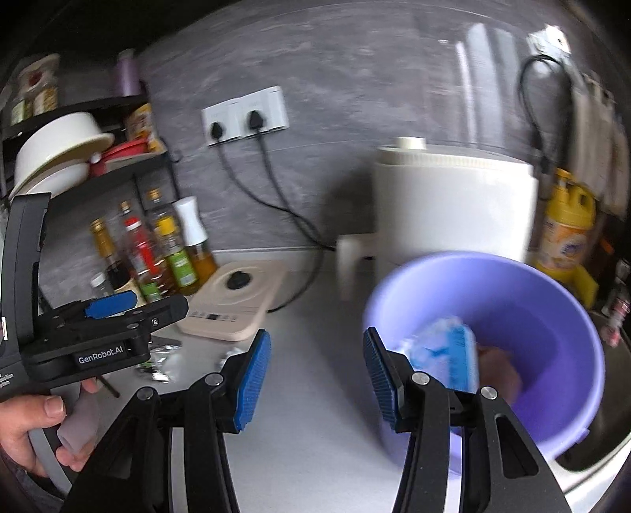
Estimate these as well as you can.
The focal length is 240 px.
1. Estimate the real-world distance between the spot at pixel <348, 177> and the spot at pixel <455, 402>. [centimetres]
42
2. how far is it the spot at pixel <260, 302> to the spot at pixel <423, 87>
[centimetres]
48
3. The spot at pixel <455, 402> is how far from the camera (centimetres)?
6
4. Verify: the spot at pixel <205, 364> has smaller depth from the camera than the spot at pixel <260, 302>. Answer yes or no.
yes
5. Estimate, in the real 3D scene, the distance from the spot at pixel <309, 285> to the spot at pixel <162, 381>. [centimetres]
33
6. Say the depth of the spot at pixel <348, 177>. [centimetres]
43
